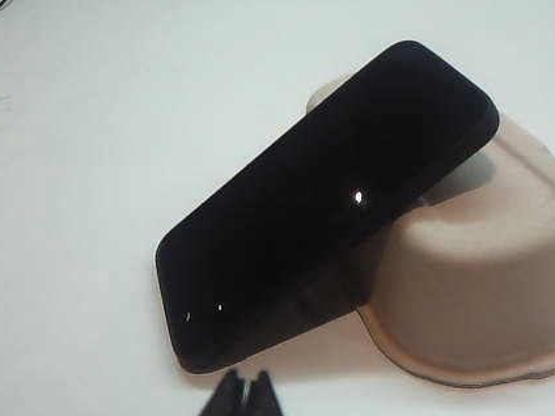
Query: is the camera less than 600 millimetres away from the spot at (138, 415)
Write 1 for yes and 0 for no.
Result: 1
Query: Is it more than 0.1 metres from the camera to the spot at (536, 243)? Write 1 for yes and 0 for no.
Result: 1
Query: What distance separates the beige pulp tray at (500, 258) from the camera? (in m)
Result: around 0.211 metres
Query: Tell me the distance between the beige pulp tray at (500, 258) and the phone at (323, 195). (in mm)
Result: around 74 millimetres
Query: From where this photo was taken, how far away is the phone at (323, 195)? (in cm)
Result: around 24.7 centimetres
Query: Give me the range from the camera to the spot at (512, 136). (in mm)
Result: around 254 millimetres
